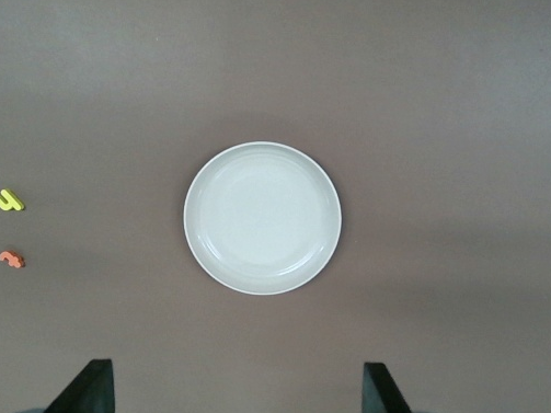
camera range to the spot at (231,265)	0.566 metres
camera depth of the spot at (197,46)	0.518 metres
the spot at (53,270) depth (from camera)	0.583 metres
